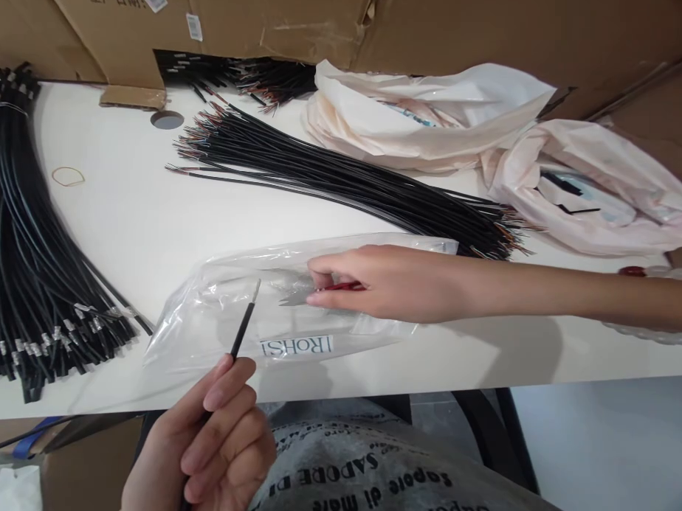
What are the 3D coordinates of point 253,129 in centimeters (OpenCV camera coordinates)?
(-12.7, -24.2, 32.3)

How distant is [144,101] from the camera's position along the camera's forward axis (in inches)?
12.19

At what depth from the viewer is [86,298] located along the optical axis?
205mm

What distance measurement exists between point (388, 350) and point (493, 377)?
142 millimetres

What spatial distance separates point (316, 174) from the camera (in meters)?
0.340

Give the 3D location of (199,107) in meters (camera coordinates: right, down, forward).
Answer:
(-0.222, -0.312, 0.338)

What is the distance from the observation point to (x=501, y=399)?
1.243 metres

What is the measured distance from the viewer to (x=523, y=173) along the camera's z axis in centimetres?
41.2

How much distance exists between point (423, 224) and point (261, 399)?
361 mm

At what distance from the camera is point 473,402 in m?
0.460

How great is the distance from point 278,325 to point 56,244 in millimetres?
300

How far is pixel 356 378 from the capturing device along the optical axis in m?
0.282

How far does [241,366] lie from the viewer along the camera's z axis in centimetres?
14.1

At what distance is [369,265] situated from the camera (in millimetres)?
148

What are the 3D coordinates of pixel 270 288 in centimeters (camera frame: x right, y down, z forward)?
(-8.8, 5.5, 28.1)

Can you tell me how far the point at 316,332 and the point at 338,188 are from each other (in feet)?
0.862
